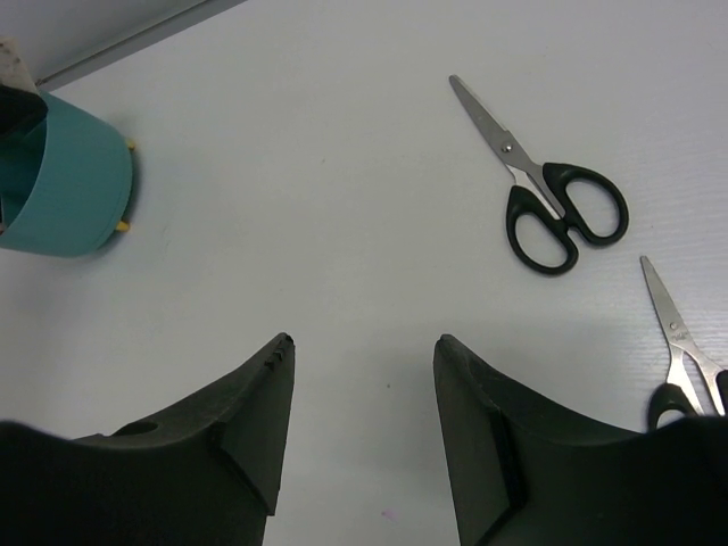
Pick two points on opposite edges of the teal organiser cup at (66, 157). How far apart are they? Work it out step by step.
Real size ~ 14.0 cm
Endpoints: (66, 102), (66, 256)
Size in pixels = 256 - 102 = 154 px
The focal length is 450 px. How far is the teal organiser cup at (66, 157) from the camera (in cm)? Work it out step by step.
Depth = focal length * real size / size in pixels = 450 * 14.0 / 154 = 40.9 cm
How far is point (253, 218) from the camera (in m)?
0.37
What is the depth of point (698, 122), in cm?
23.7
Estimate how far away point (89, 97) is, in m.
0.53
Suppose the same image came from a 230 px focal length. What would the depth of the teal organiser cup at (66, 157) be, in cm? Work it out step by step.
Depth = focal length * real size / size in pixels = 230 * 14.0 / 154 = 20.9 cm
